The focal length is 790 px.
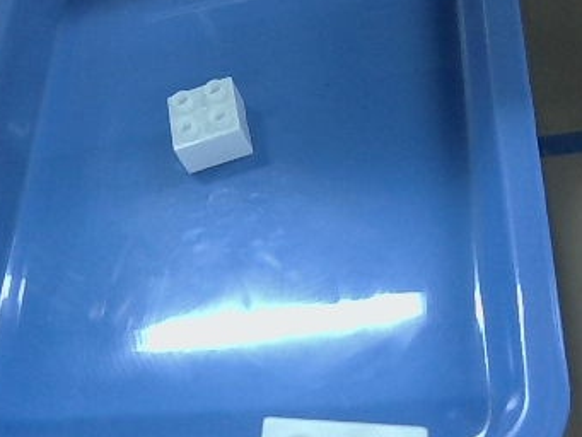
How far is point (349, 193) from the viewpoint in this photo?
34.4 centimetres

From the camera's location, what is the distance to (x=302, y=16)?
0.405m

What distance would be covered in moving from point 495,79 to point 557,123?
0.038 meters

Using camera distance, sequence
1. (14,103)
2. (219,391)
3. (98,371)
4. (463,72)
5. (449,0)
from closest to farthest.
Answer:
(219,391) → (98,371) → (463,72) → (449,0) → (14,103)

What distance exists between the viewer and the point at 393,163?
1.133 feet

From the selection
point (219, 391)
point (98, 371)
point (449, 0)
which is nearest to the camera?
point (219, 391)

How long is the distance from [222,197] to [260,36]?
0.310 ft

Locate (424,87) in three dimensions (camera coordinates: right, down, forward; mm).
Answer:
(60, -58, 362)

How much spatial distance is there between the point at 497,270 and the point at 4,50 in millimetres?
276

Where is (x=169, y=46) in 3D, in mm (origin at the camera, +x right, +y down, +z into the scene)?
(-63, -89, 421)

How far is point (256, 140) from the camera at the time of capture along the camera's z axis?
373mm

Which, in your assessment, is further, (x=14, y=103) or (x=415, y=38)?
(x=14, y=103)

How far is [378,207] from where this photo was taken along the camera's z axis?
0.336 m

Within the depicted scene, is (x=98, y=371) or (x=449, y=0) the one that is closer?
(x=98, y=371)

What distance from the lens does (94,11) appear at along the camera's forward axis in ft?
1.486

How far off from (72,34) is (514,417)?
1.052 feet

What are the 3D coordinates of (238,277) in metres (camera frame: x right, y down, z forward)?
(-0.023, 0.025, 0.337)

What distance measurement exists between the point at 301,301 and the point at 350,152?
0.074m

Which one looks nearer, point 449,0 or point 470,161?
point 470,161

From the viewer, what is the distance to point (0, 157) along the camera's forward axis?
39.4 cm

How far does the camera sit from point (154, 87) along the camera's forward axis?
409 mm

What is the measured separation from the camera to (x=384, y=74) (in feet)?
1.220

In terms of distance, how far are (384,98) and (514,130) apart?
77 millimetres
